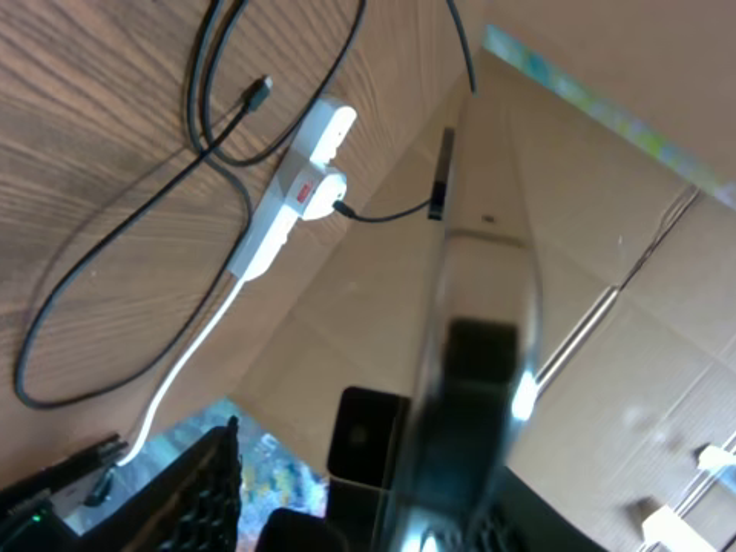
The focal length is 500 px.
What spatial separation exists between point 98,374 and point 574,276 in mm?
745

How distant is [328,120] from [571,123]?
0.588 metres

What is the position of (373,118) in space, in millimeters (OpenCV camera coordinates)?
(6, -196, 624)

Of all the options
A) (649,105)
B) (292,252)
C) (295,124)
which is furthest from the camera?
(649,105)

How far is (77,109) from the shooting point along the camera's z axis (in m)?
0.229

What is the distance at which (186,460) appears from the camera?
0.076 metres

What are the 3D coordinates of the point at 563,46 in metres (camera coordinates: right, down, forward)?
(0.292, -0.343, 0.754)

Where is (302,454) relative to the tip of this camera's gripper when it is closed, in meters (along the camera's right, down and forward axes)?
(-0.121, 0.309, 0.854)

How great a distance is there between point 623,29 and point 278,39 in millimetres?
507

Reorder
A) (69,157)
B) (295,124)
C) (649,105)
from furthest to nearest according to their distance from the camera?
1. (649,105)
2. (295,124)
3. (69,157)

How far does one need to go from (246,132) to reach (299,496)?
0.772 m

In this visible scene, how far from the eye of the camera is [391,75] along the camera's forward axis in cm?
57.6

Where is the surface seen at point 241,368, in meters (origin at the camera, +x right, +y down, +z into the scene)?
(-0.231, 0.169, 0.898)

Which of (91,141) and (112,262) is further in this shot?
(112,262)

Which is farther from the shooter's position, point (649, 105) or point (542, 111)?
point (542, 111)

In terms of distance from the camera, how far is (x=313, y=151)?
0.454m

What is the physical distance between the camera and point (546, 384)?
880 mm

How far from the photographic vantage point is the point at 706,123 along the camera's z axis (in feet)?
2.324

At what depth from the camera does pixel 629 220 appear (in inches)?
33.75

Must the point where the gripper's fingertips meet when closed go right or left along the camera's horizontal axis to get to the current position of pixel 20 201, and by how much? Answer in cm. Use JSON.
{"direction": "left", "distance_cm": 16.5}

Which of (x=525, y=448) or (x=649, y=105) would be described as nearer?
(x=649, y=105)

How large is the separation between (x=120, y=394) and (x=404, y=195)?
1.929ft

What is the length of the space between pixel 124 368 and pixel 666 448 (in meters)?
0.854

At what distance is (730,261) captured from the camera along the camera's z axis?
2.743 ft

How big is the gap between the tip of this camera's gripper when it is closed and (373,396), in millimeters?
136

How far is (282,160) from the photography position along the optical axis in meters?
0.467

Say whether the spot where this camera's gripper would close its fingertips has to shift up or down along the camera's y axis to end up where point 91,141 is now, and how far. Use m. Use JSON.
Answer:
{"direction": "up", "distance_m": 0.103}
